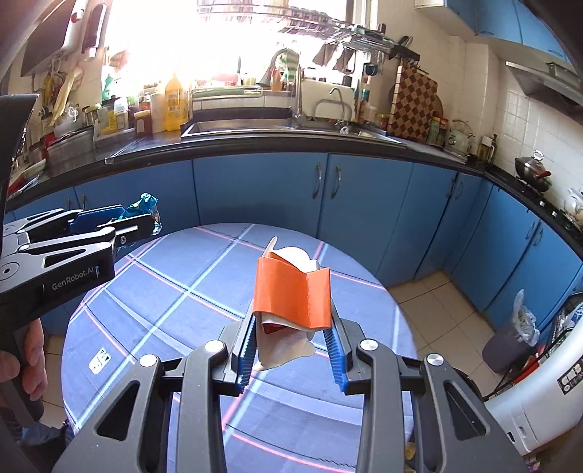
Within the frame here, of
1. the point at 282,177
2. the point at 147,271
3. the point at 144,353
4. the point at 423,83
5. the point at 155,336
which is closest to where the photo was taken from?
the point at 144,353

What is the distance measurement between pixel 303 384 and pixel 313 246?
0.284 m

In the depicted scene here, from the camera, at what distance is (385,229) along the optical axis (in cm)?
86.6

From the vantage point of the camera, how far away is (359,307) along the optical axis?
0.342 metres

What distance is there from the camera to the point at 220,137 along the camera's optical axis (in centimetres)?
49.8

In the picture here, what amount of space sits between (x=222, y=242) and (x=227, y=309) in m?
0.172

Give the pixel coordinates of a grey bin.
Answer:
(510, 344)

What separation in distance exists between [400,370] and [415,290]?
1362 millimetres

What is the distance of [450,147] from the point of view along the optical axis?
1.105 metres

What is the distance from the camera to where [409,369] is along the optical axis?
0.063 meters

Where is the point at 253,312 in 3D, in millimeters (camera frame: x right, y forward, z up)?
(-16, 91, -28)

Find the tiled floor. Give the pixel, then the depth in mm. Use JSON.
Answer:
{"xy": [437, 302], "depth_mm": 1128}

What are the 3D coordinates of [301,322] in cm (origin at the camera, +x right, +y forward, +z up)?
(0.4, 9.3, -3.2)

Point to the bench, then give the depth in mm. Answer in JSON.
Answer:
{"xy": [175, 291], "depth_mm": 337}

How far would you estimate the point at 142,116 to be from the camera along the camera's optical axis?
2.042ft

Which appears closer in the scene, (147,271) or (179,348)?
(179,348)

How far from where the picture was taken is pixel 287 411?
209 mm

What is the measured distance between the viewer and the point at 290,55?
63.2cm

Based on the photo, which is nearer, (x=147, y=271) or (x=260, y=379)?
(x=260, y=379)

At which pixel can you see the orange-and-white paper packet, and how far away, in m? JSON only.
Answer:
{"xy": [293, 293], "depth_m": 0.099}

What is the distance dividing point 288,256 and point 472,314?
1530 mm
